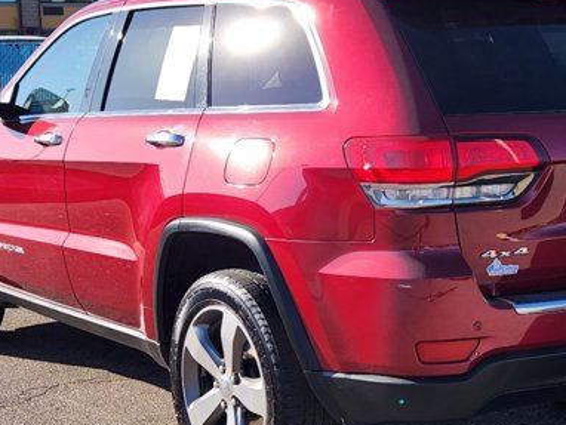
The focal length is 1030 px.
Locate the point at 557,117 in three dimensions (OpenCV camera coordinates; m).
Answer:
(0.85, -0.29, 3.14)

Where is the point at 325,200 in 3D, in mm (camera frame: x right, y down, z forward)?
(128, -36, 3134)

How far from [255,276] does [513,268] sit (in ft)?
2.99

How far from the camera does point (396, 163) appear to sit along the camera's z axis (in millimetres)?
2999

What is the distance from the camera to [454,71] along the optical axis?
3182 mm

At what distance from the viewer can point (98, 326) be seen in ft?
14.7

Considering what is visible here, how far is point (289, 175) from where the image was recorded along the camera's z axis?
3.26 meters

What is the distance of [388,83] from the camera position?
3.12 meters

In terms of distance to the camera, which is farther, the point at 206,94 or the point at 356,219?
the point at 206,94

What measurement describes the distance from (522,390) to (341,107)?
3.37 feet

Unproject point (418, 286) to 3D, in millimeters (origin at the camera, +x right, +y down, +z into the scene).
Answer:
(388, 212, 2940)

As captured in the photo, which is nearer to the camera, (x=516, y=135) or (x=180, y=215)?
(x=516, y=135)

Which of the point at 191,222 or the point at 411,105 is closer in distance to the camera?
the point at 411,105

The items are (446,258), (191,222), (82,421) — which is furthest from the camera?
(82,421)

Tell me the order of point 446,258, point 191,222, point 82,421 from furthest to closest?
1. point 82,421
2. point 191,222
3. point 446,258

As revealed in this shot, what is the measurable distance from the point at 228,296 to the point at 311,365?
0.45 meters

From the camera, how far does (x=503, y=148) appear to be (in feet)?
9.87

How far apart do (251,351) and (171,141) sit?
84 centimetres

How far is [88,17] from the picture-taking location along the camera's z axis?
4789mm

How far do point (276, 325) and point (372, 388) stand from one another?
1.45 feet

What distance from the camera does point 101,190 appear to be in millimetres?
4248

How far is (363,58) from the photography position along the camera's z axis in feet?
10.5

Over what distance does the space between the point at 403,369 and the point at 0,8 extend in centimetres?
4947
